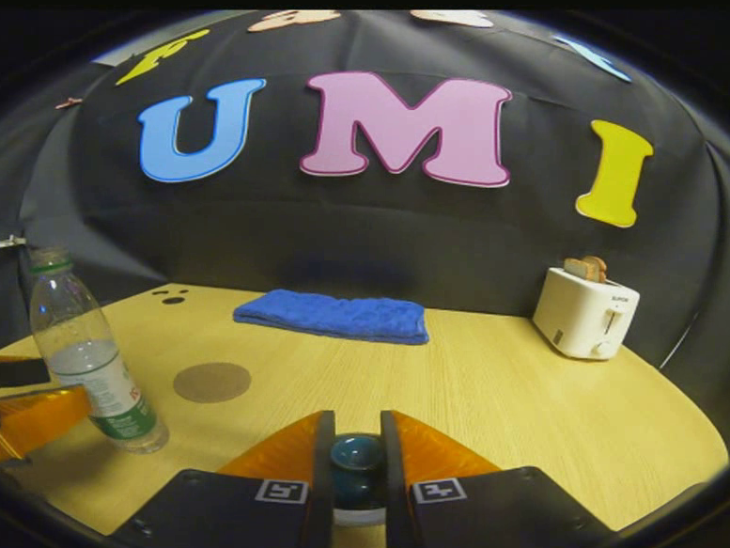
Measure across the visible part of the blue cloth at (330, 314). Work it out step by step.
Actual span ≈ 36.3 cm
Edge pixels: (240, 306), (423, 323)
Span in pixels = √((423 - 240)² + (323 - 306)²) = 184 px
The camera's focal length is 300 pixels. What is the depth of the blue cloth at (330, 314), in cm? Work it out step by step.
Distance = focal length · actual span / span in pixels = 300 · 36.3 / 184 = 59.2 cm
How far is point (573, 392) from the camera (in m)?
0.347
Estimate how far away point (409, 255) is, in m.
0.630
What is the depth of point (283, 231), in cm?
63.9
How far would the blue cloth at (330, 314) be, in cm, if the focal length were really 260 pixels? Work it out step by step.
Distance = focal length · actual span / span in pixels = 260 · 36.3 / 184 = 51.3 cm
